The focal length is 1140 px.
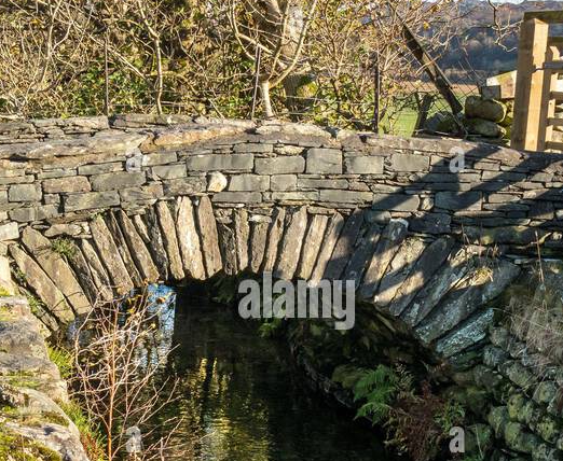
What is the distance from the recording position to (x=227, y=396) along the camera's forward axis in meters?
13.6

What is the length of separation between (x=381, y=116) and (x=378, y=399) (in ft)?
14.7

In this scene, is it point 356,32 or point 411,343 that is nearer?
point 411,343

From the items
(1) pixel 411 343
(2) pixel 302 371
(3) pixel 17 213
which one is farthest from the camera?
(2) pixel 302 371

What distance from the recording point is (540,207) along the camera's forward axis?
1123cm

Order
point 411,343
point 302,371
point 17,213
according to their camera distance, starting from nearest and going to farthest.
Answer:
point 17,213 < point 411,343 < point 302,371

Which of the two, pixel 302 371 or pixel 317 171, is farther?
pixel 302 371

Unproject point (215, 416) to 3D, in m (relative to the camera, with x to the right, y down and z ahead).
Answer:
(-0.75, 2.10, 12.83)

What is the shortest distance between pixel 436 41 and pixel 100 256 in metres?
6.88

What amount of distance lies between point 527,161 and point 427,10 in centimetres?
458

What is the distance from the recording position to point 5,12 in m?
14.1

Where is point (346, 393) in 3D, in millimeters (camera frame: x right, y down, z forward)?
(757, 1892, 13138)

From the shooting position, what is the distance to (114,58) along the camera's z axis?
1383cm

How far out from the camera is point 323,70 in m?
14.7

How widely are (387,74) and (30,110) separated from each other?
179 inches

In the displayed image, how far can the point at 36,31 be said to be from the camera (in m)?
13.8

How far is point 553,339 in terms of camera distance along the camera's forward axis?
1006 centimetres

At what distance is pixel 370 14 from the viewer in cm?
1478

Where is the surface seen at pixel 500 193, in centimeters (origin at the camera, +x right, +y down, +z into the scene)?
(212, -35, 1112)

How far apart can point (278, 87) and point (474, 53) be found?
10.7 metres

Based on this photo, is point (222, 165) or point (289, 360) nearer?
point (222, 165)

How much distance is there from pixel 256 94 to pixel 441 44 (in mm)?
2897

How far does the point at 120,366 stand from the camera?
31.9 feet
